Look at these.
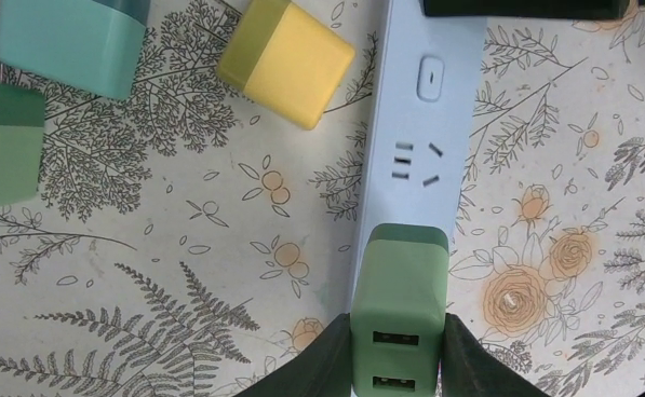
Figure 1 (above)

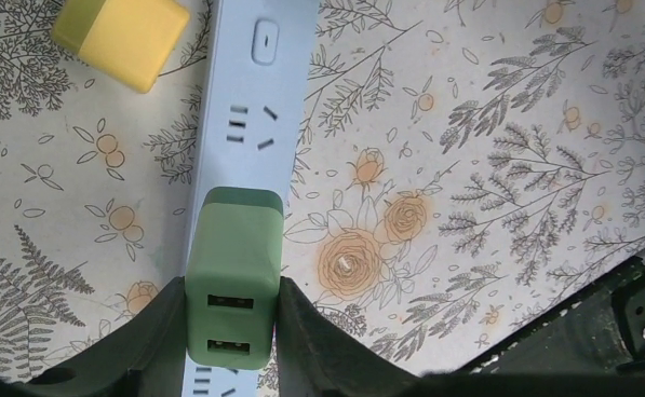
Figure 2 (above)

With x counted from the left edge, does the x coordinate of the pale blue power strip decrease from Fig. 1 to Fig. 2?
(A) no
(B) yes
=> B
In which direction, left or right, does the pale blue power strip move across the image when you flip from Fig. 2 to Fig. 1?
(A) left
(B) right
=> B
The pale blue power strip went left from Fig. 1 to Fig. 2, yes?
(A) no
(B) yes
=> B
